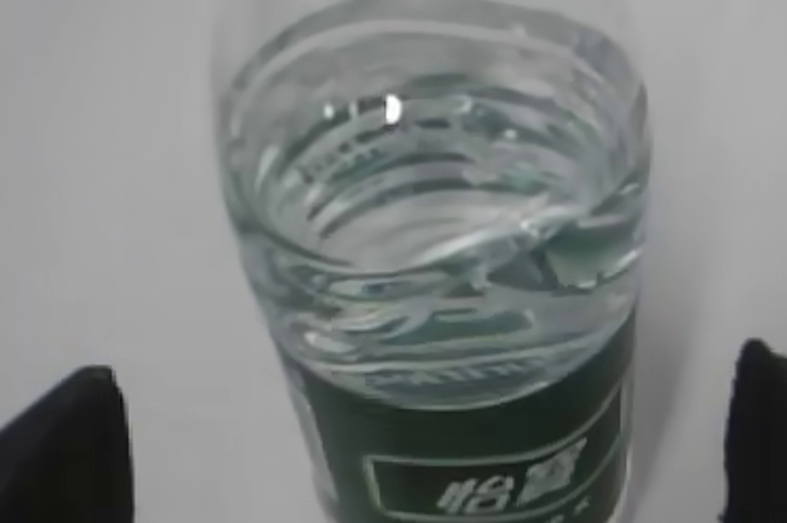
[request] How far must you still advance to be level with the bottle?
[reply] Approx. 0.6 inches
